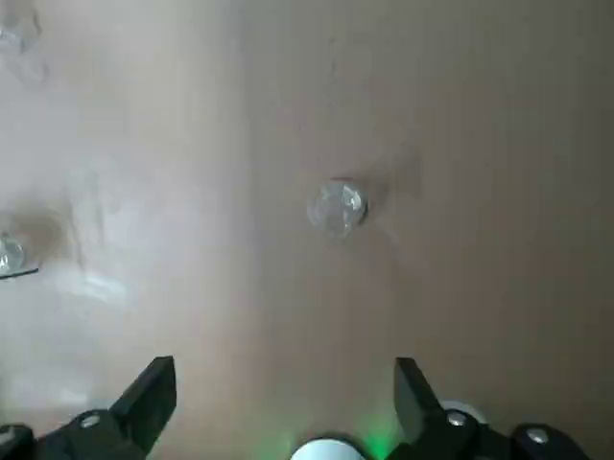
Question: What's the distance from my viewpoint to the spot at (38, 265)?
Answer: 64 centimetres

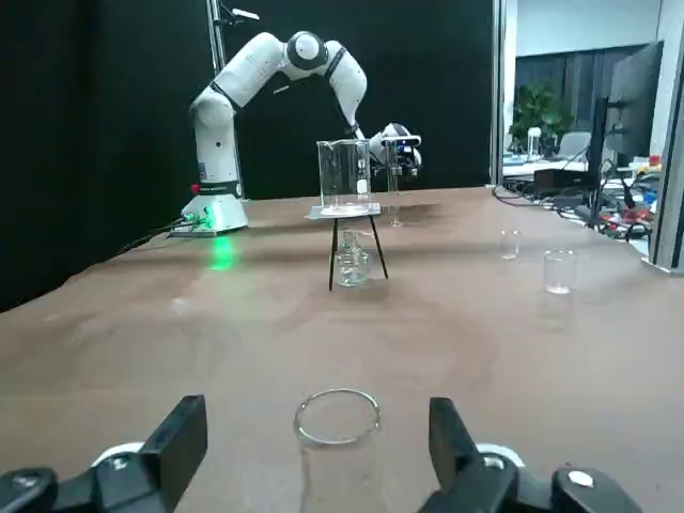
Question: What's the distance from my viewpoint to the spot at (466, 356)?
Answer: 48 centimetres

